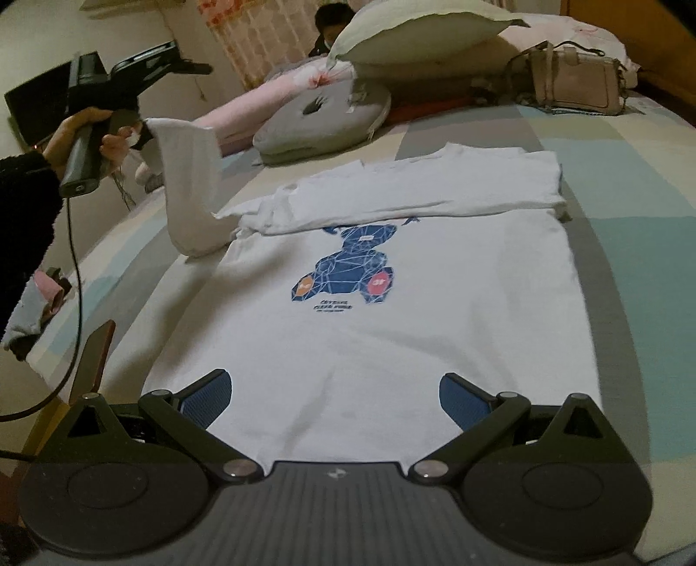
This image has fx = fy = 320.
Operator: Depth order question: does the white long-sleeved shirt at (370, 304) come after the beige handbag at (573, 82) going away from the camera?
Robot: no
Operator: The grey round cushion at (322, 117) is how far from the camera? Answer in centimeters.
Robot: I'd say 61.8 cm.
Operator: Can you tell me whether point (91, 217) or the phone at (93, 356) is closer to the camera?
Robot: the phone at (93, 356)
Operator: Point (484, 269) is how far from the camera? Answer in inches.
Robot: I'd say 9.7 in.
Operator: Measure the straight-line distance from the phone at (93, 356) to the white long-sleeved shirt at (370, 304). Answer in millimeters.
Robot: I'd say 431 mm.
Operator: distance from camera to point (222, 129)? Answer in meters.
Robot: It's 0.950 m away.
